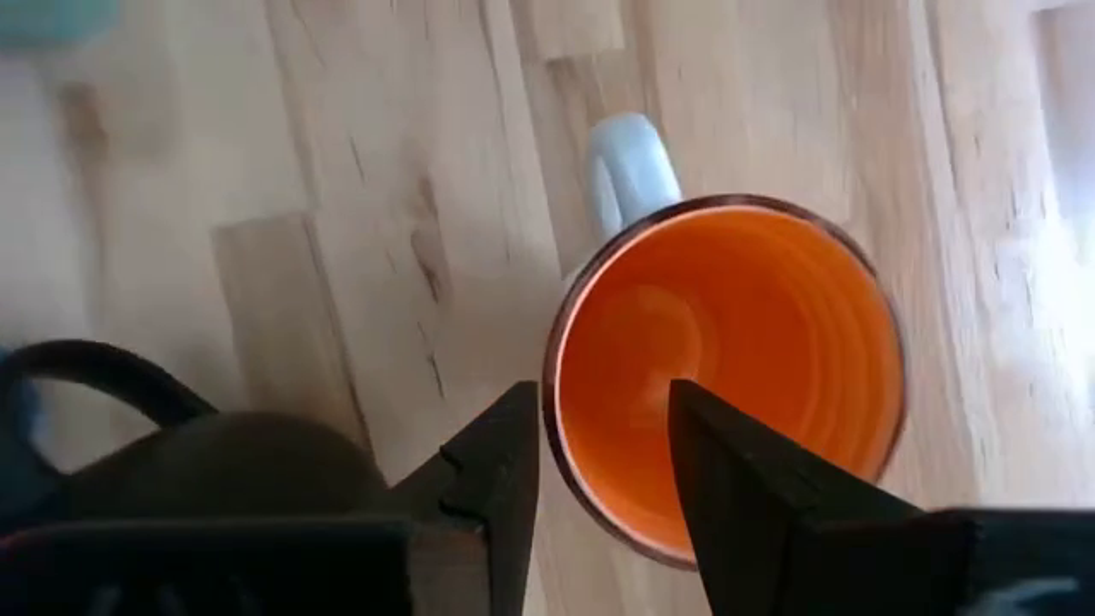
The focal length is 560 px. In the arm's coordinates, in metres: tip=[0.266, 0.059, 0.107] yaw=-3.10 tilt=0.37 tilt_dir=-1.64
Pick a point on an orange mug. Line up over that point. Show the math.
Orange mug: pixel (736, 343)
Where the gripper would land: (573, 358)
Gap right in the picture ~ 0.057 m
Gap up in the picture ~ 0.008 m
Picture right, in the arm's axes = (cos(yaw), sin(yaw)) = (cos(-3.10), sin(-3.10)) = (-0.999, -0.042)
Picture up, in the arm's axes = (-sin(yaw), cos(yaw)) = (0.042, -0.999)
Move = gap right * picture right + gap up * picture up = 0.057 * (-0.999, -0.042) + 0.008 * (0.042, -0.999) = (-0.057, -0.010) m
New position = tip + move = (0.266, 0.059) + (-0.057, -0.010) = (0.209, 0.049) m
Distance to move = sqrt((-0.057)**2 + (-0.010)**2) = 0.058 m
Already lined up (within 0.02 m)? 0.058 >= 0.02, so no
